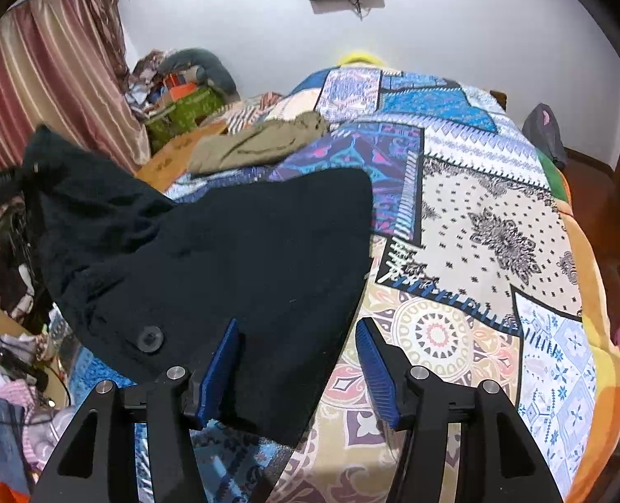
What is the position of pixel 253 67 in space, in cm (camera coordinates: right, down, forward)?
(-35.8, -126.3, 138.0)

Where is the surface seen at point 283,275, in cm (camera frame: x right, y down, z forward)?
(-1.6, 1.4, 15.4)

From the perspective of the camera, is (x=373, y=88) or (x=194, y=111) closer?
(x=373, y=88)

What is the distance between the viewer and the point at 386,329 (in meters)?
0.135

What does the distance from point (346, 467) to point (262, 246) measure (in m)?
0.144

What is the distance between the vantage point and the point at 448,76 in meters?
1.097

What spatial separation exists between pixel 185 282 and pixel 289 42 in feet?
5.556

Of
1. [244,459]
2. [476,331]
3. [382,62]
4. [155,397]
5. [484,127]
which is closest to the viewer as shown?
[155,397]

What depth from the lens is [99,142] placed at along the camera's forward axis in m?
1.153

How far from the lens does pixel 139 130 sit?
1389mm

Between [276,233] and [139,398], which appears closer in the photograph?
[139,398]

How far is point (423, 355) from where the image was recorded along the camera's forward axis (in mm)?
122

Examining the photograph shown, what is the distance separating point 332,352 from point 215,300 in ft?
0.249

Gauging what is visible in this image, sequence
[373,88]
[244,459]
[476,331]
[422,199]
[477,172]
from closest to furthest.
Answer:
[244,459] → [476,331] → [422,199] → [477,172] → [373,88]

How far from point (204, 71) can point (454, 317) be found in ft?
6.223

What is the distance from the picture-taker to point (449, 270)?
17.3 centimetres

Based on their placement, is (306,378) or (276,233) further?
(276,233)

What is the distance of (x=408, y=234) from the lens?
7.97 inches

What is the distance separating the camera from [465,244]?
0.206m

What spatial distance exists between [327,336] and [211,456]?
0.281 ft

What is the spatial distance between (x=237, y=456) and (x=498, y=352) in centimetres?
16.6

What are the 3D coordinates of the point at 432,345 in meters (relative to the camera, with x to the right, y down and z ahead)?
(0.071, 0.052, 0.126)

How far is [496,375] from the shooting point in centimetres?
11.3
